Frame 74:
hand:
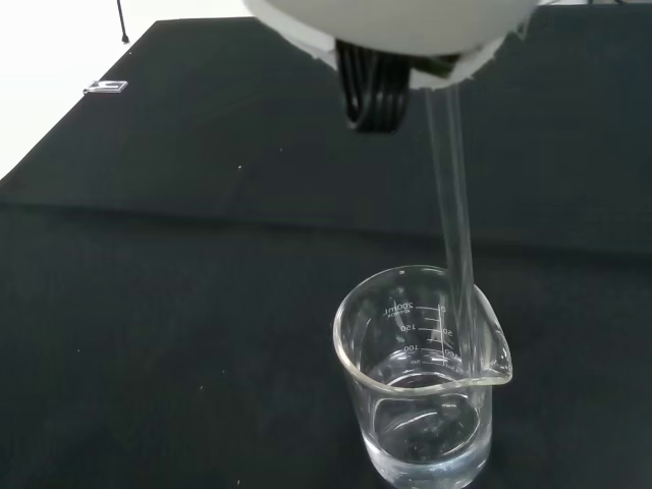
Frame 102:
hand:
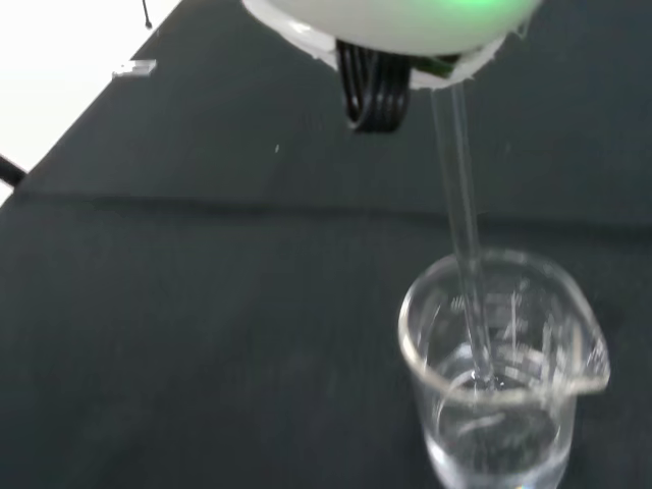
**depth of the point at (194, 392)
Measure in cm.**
About 35.4 cm

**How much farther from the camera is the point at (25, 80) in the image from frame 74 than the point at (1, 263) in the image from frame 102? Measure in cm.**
188.3 cm

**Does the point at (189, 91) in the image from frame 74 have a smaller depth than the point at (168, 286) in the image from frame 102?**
No

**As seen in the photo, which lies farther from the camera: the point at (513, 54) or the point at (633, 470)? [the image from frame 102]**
The point at (513, 54)

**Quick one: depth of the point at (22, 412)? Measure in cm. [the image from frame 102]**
About 36.9 cm

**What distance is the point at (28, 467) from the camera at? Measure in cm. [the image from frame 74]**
About 35.3 cm

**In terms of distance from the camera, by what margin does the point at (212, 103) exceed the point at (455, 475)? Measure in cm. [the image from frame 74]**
About 31.8 cm

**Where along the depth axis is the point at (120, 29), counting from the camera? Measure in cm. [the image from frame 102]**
About 247.5 cm

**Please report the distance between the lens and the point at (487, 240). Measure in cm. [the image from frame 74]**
About 41.9 cm

